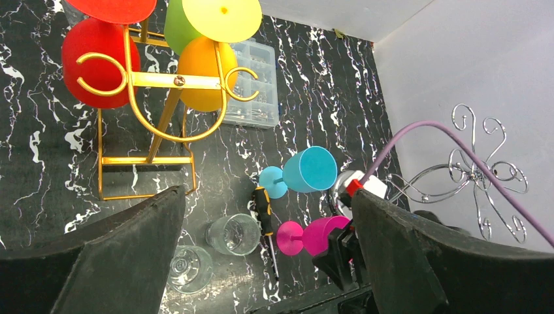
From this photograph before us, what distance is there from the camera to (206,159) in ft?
1.910

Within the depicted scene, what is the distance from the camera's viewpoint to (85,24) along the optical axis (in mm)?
276

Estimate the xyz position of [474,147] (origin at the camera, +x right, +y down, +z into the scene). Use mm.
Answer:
(529, -32, 730)

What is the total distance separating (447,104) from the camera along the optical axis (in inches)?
30.72

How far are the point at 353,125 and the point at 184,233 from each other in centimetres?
55.4

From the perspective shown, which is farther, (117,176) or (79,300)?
(117,176)

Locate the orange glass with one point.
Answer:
(199, 72)

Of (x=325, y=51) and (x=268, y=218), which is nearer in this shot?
(x=268, y=218)

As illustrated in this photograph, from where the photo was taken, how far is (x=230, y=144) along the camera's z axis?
61.7cm

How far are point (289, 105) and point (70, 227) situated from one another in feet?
1.708

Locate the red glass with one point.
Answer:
[98,62]

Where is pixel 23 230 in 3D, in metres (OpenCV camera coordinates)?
(-0.372, 0.106, 0.418)

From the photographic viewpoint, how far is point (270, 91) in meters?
0.657

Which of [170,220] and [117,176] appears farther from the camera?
[117,176]

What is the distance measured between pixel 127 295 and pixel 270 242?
0.527 meters

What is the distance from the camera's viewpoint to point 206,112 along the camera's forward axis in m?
0.607

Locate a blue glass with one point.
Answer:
[310,169]

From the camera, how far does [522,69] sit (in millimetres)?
635

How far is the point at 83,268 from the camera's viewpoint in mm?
70

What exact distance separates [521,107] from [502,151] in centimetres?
10.8

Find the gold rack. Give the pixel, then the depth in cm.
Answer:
[157, 80], 23.0 cm
